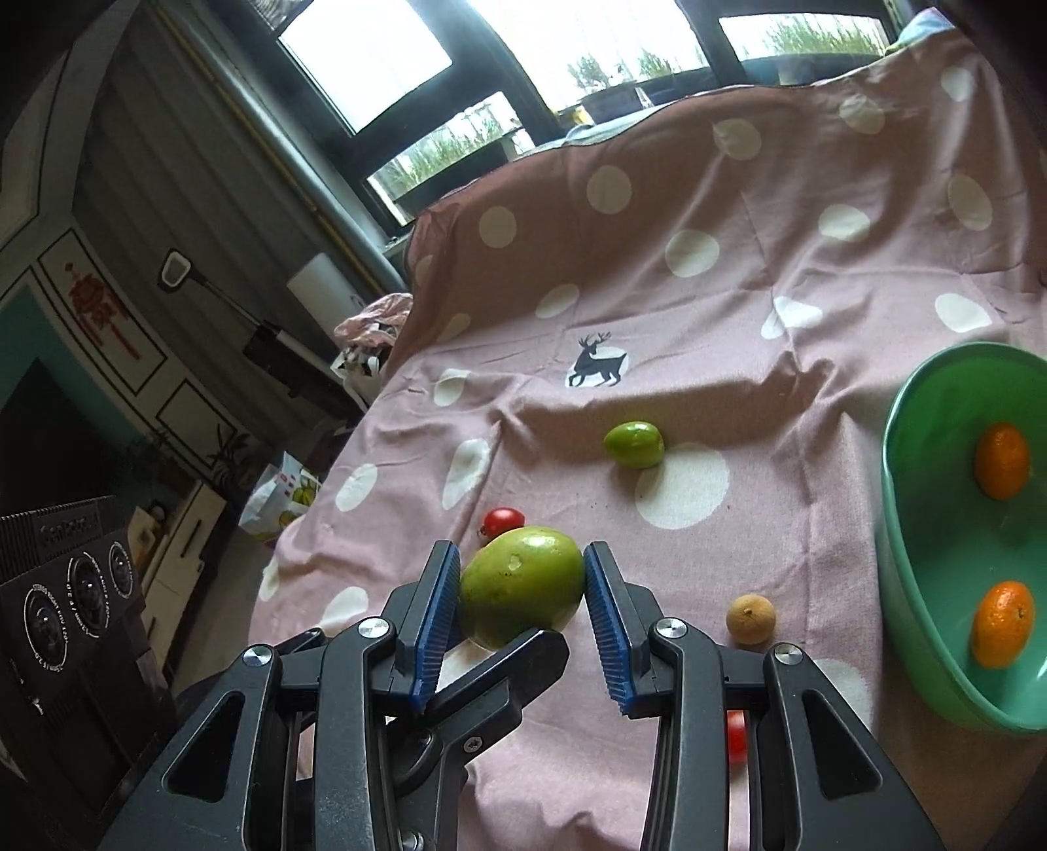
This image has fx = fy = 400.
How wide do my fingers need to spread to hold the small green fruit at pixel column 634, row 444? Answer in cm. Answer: The small green fruit at pixel column 634, row 444: about 4.1 centimetres.
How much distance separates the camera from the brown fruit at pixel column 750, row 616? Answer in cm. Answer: 16.2 centimetres from the camera.
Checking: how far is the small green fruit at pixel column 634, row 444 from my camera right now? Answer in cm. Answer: Somewhere near 27.8 centimetres.
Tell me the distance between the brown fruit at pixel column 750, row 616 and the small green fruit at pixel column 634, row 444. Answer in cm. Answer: Roughly 14.7 centimetres.
